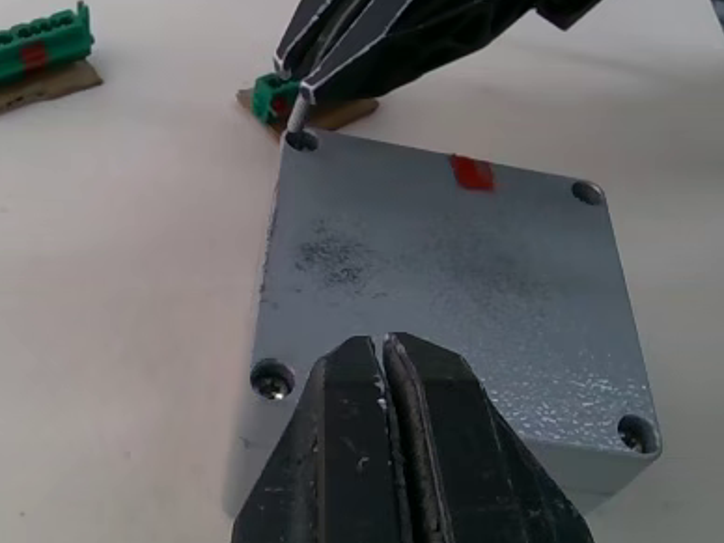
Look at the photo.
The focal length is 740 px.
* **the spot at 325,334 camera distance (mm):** 129
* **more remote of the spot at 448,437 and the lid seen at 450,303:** lid seen at 450,303
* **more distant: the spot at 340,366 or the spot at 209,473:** spot at 209,473
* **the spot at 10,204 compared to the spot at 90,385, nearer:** spot at 90,385
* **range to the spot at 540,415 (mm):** 130
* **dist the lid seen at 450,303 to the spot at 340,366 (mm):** 61
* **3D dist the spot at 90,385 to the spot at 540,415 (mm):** 97
